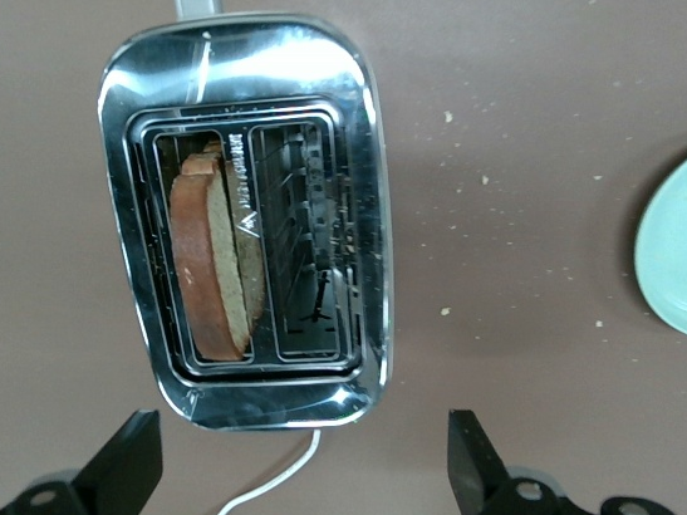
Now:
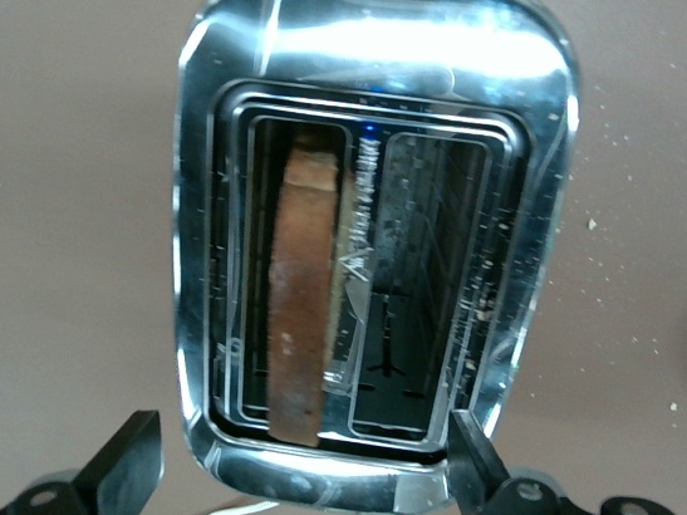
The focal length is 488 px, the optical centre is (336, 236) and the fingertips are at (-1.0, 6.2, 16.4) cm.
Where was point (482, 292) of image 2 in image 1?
[344, 229]
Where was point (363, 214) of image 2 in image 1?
[244, 188]
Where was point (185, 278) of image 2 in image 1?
[132, 262]
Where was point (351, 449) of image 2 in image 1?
[284, 373]
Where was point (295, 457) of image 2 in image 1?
[244, 389]
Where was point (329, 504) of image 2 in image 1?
[279, 421]
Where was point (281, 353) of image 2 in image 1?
[187, 284]
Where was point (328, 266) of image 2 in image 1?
[207, 220]
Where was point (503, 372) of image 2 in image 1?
[376, 287]
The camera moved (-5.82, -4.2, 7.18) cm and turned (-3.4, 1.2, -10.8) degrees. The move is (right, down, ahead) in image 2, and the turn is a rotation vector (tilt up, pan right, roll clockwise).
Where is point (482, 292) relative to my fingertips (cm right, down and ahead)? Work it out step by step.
In image 1: (344, 229)
Lens distortion: small
Without the rotation = (344, 229) rotated by (3.4, -1.2, 10.8) degrees = (338, 201)
Parallax in x = 338 - 482 = -144 px
Pixels from centre = 338 - 336 = 2 px
Depth = (focal length * move right - pixels from centre * move ahead) / parallax = (488 * (-5.82) - 2 * 7.18) / (-144) = (-2840.16 - 14.36) / (-144) = -2854.52 / (-144) = 19.8 cm
Right of the camera = (x - centre x) * depth / focal length = (482 - 336) * 19.8 / 488 = 5.9 cm
Down from the camera = (y - centre y) * depth / focal length = (292 - 236) * 19.8 / 488 = 2.3 cm
From the fingertips = (right, down, depth) - fingertips = (5.9, 2.3, 19.8) - (-1.0, 6.2, 16.4) = (6.9, -3.9, 3.4) cm
Would the fingertips close on that exact spot? no
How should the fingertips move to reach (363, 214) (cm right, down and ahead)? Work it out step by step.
In image 1: (244, 188)
Lens distortion: small
Without the rotation = (244, 188) rotated by (3.4, -1.2, 10.8) degrees = (246, 141)
Parallax in x = 246 - 363 = -117 px
Pixels from centre = 246 - 336 = -90 px
Depth = (focal length * move right - pixels from centre * move ahead) / parallax = (488 * (-5.82) - (-90) * 7.18) / (-117) = (-2840.16 - (-646.2)) / (-117) = -2193.96 / (-117) = 18.8 cm
Right of the camera = (x - centre x) * depth / focal length = (363 - 336) * 18.8 / 488 = 1.0 cm
Down from the camera = (y - centre y) * depth / focal length = (214 - 236) * 18.8 / 488 = -0.8 cm
From the fingertips = (right, down, depth) - fingertips = (1.0, -0.8, 18.8) - (-1.0, 6.2, 16.4) = (2.0, -7.0, 2.4) cm
Would the fingertips close on that exact spot? no
